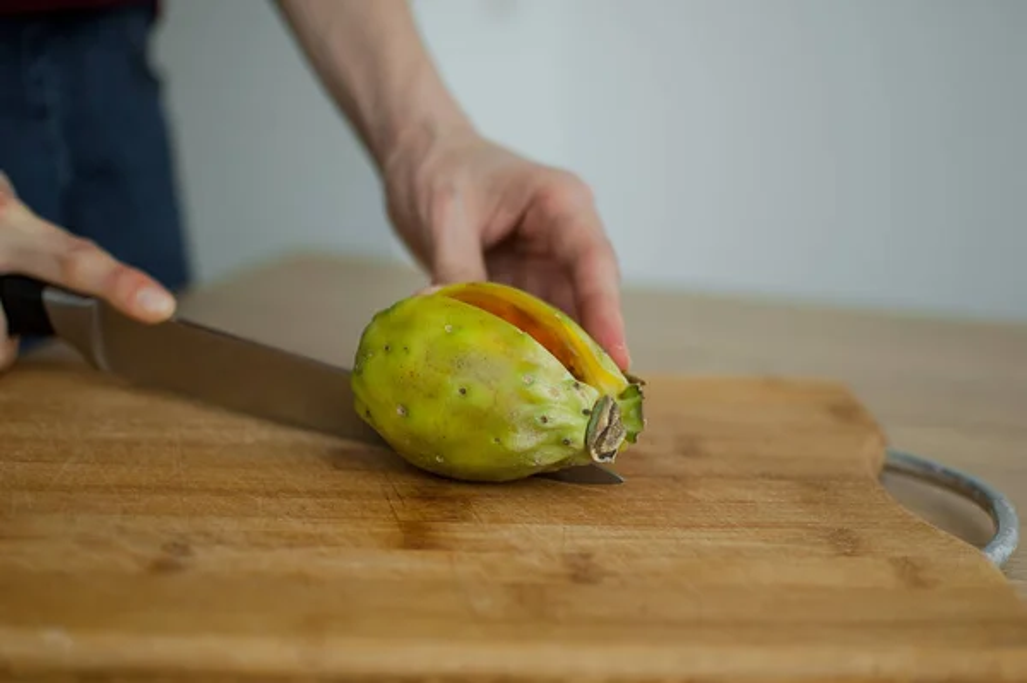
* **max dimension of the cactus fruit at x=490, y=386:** 8.0 cm.
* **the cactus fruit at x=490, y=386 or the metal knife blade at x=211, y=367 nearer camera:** The cactus fruit.
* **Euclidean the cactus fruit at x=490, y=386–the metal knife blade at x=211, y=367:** 11.7 cm.
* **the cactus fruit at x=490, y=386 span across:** 5.2 cm.
